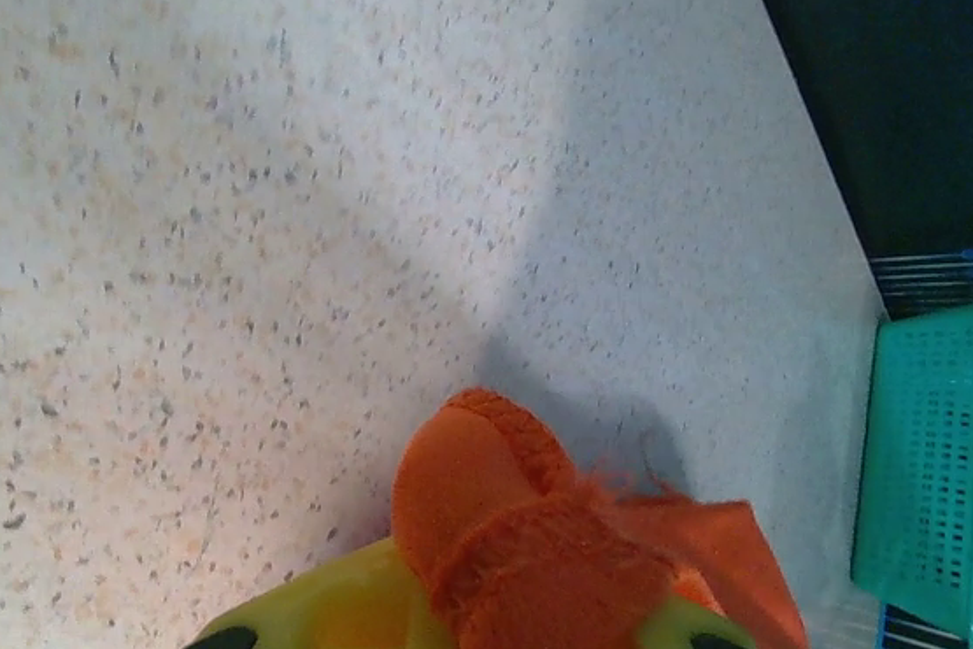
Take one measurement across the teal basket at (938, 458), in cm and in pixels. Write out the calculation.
True size ≈ 29.9 cm
Opposite edges: (929, 621), (940, 312)
Apparent size = sqrt((940 - 929)^2 + (621 - 312)^2) = 309 px
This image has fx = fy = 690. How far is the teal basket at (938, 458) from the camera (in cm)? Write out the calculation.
Distance from the camera = focal length * true size / apparent size = 690 * 29.9 / 309 = 66.8 cm
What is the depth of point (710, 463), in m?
0.429
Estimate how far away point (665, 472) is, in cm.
38.5
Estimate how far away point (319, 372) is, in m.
0.215
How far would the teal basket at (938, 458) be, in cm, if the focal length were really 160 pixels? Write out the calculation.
Distance from the camera = focal length * true size / apparent size = 160 * 29.9 / 309 = 15.5 cm
